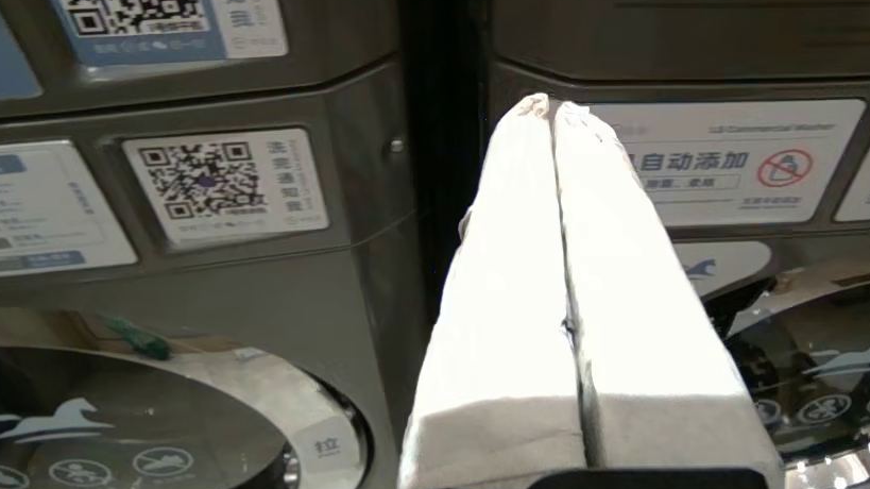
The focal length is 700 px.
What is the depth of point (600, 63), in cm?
36.5
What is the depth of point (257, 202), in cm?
41.9
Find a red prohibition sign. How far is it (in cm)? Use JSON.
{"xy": [786, 166], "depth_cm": 42.6}
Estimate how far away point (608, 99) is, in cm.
38.3
